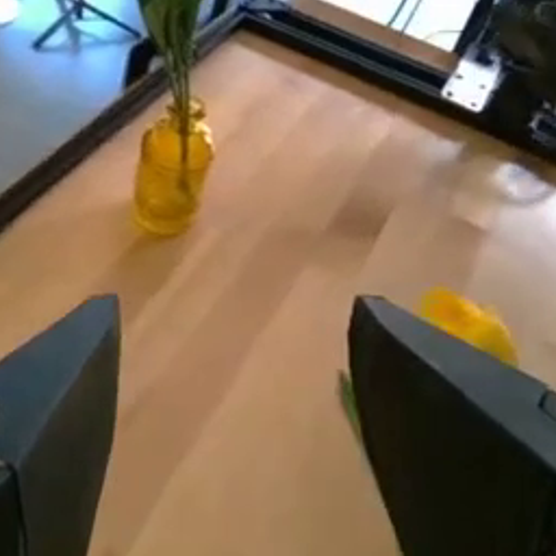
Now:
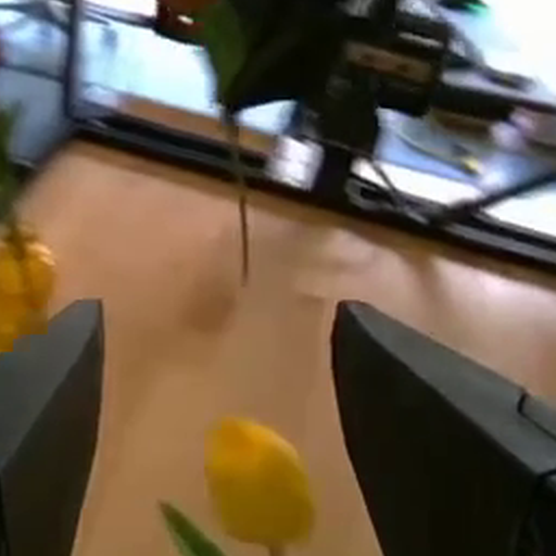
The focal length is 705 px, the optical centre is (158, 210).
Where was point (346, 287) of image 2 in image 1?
[508, 221]
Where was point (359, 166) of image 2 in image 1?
[545, 97]
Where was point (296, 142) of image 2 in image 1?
[477, 63]
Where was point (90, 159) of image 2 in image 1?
[254, 51]
